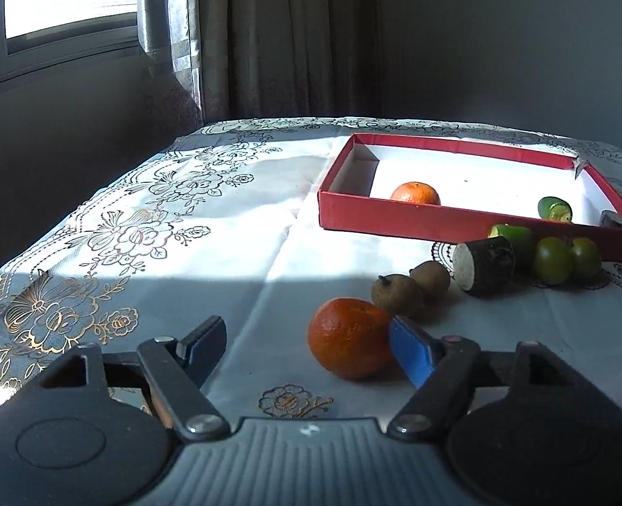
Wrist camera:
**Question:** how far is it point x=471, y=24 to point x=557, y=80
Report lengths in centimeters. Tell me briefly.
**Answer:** Between point x=471, y=24 and point x=557, y=80, the distance is 38.4 centimeters.

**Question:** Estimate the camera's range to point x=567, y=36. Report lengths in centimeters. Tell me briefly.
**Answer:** Measured from the camera, point x=567, y=36 is 84.1 centimeters away.

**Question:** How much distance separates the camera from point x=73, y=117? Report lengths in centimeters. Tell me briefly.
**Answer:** Relative to the camera, point x=73, y=117 sits at a depth of 60.7 centimeters.

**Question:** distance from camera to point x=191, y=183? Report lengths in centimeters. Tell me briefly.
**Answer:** Looking through the camera, point x=191, y=183 is about 40.1 centimeters away.

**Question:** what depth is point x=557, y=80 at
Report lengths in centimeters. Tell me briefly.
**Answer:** Point x=557, y=80 lies at roughly 94.6 centimeters from the camera.

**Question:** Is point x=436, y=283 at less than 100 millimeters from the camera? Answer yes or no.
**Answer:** no

